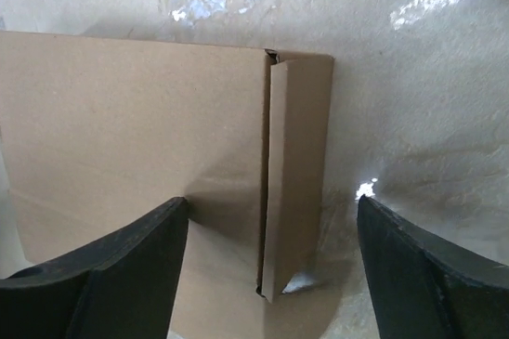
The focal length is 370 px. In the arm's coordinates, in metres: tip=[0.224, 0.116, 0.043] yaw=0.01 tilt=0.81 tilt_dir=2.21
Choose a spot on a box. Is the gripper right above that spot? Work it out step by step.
Box: at (114, 126)
Spot straight below the gripper: (272, 204)
Gap right in the picture: about -0.066 m
Gap up in the picture: about 0.030 m
Picture right, in the arm's axes = (cos(yaw), sin(yaw)) = (cos(0.01), sin(0.01)) = (1.000, 0.010)
Picture up, in the arm's axes = (-sin(yaw), cos(yaw)) = (-0.010, 1.000)
Move = gap right * picture right + gap up * picture up = -0.066 * (1.000, 0.010) + 0.030 * (-0.010, 1.000) = (-0.066, 0.029) m
New position = tip + move = (0.224, 0.116) + (-0.066, 0.029) = (0.158, 0.145) m
Distance to move = sqrt((-0.066)^2 + 0.029^2) = 0.072 m
Lined up (within 0.02 m)? 0.072 >= 0.02, so no
